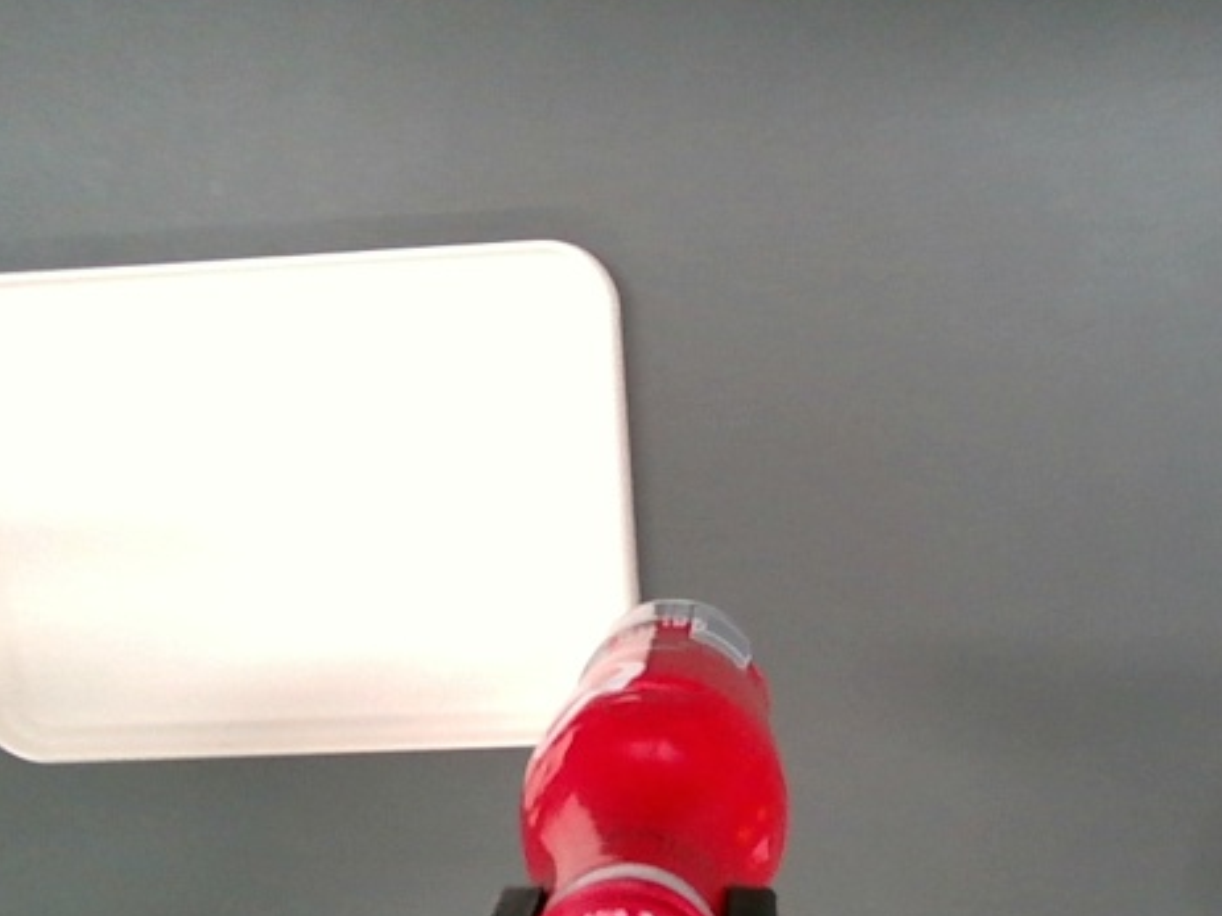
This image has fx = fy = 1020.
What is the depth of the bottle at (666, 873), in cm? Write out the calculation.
Real span ≈ 4.6 cm
Endpoints: (526, 865), (771, 879)
Apparent span = sqrt((771 - 526)^2 + (879 - 865)^2) = 245 px
Distance = focal length * real span / apparent span = 1020 * 4.6 / 245 = 19.2 cm
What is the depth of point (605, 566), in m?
0.547
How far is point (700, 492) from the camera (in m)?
0.541
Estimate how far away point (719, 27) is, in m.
0.490
